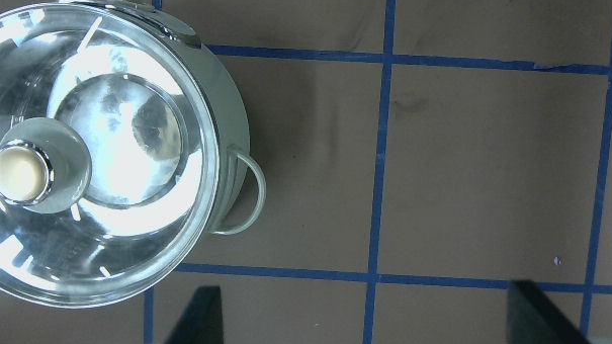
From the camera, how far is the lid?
41.1 cm.

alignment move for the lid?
Left: 20.4 cm; up: 1.3 cm.

